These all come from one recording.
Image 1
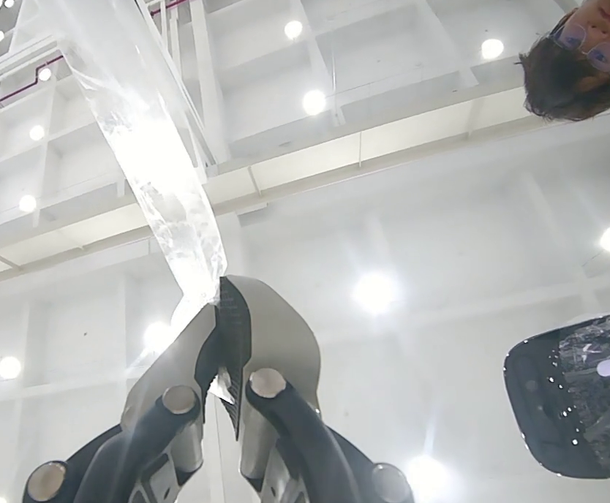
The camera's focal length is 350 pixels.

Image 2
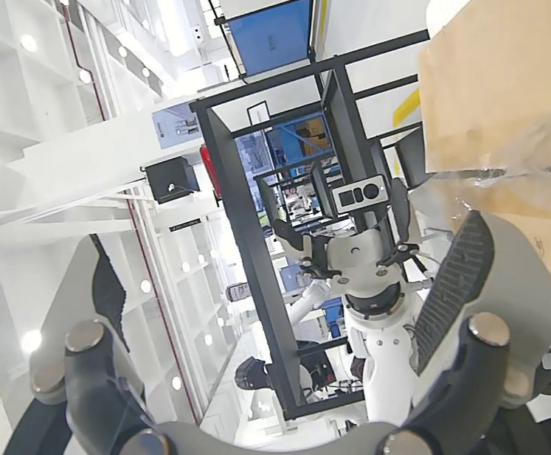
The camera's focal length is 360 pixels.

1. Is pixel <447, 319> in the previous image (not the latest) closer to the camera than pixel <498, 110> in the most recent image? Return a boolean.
false
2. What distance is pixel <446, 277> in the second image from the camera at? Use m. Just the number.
0.09
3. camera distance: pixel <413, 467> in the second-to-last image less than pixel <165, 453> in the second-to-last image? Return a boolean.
false
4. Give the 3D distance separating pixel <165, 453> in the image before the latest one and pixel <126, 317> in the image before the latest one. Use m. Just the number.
3.86
